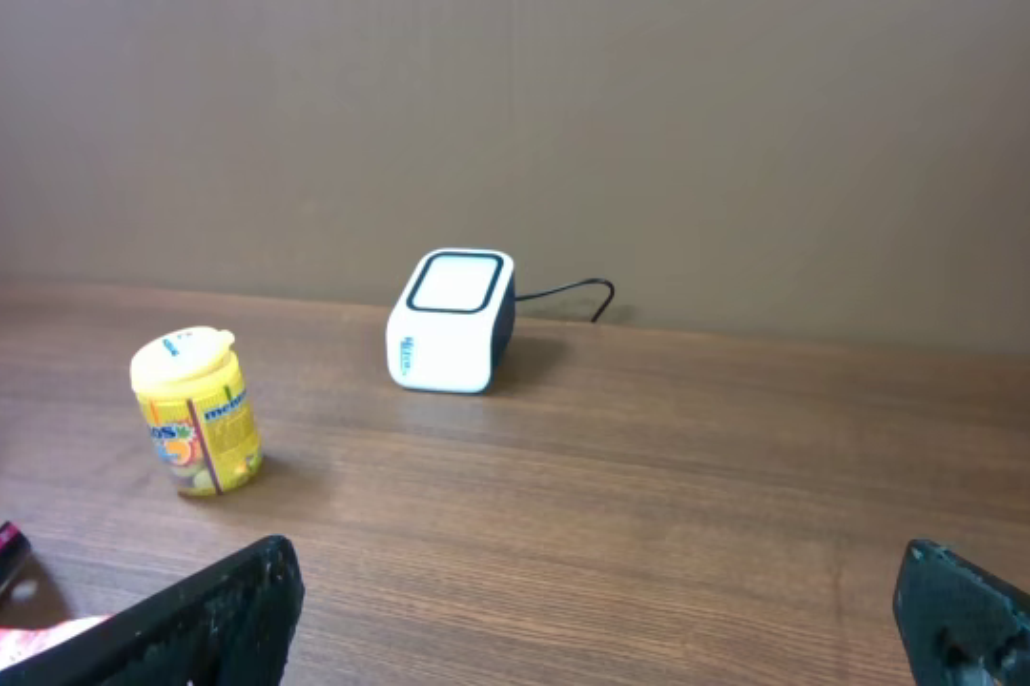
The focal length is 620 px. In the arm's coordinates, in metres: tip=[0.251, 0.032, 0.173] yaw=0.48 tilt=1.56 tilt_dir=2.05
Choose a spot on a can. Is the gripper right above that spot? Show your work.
Can: at (187, 380)
Going straight down, the gripper lands: below the image
Offset right in the image ≈ -0.243 m
Offset up in the image ≈ 0.245 m
Image right, in the arm's axes = (cos(yaw), sin(yaw)) = (cos(0.48), sin(0.48)) = (0.887, 0.462)
Image up, in the arm's axes = (-sin(yaw), cos(yaw)) = (-0.462, 0.887)
Move = offset right * image right + offset up * image up = -0.243 * (0.887, 0.462) + 0.245 * (-0.462, 0.887) = (-0.329, 0.105) m
New position = tip + move = (0.251, 0.032) + (-0.329, 0.105) = (-0.078, 0.137) m
Length of the move = sqrt((-0.329)^2 + 0.105^2) = 0.345 m
Lined up (within 0.02 m)? 0.345 >= 0.02, so no
